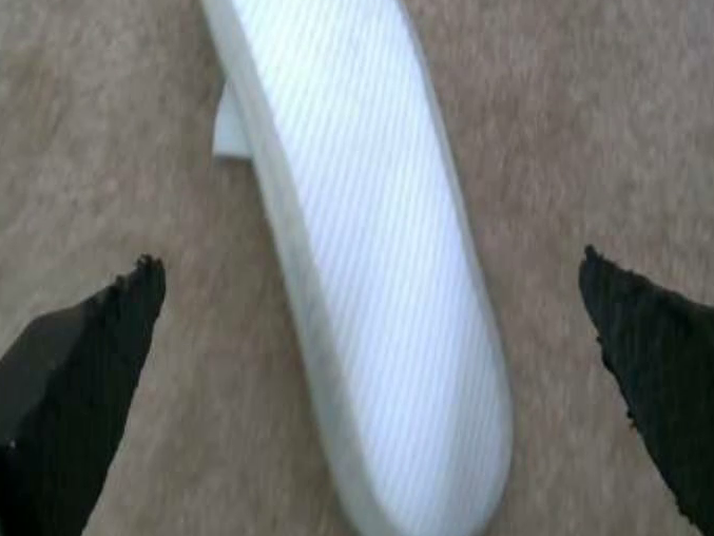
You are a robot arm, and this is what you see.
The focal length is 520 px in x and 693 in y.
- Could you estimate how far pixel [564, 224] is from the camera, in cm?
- 25.2 centimeters.
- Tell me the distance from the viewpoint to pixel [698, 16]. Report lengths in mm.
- 315 millimeters.
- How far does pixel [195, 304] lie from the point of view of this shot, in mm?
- 209 millimeters.
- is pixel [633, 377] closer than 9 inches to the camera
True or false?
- True.
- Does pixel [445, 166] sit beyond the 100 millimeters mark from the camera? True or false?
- True.
